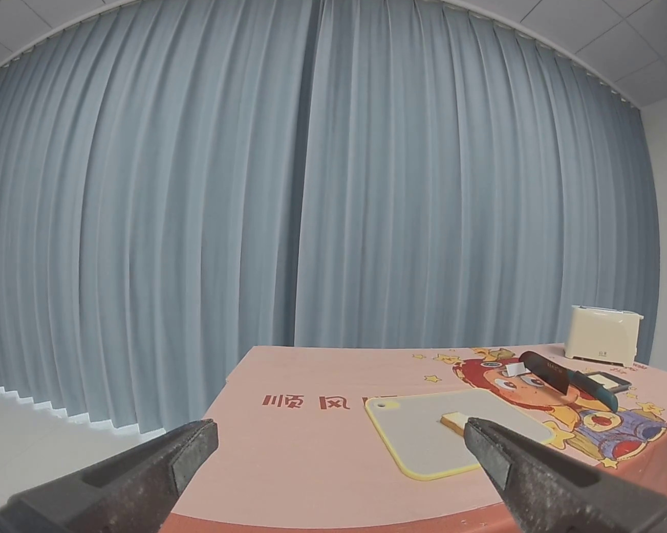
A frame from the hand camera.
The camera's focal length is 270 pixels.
Need the closer of the spot at column 413, row 428 and the spot at column 455, row 87 to the camera. The spot at column 413, row 428.
Need the closer of the spot at column 321, row 234 and the spot at column 240, row 466 to the camera. The spot at column 240, row 466.
What distance is the spot at column 327, row 301 from the camera at? About 124 cm.
What's the spatial distance between the spot at column 321, row 234 and the spot at column 337, row 308? About 35 cm.
please estimate depth for the spot at column 337, row 308 About 124 cm.
At what distance from the camera does the spot at column 432, row 307 appear? About 127 cm.
Between the spot at column 455, row 87 and the spot at column 327, row 301, what's the distance? About 141 cm.
